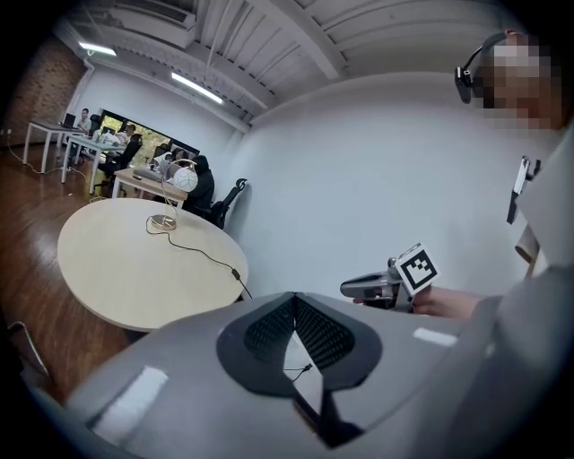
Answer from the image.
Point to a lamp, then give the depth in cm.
column 184, row 177, 53.1 cm
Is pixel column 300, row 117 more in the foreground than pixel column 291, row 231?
Nope.
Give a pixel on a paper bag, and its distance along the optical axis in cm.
Not in this picture.
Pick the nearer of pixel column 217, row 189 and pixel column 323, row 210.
Pixel column 323, row 210.
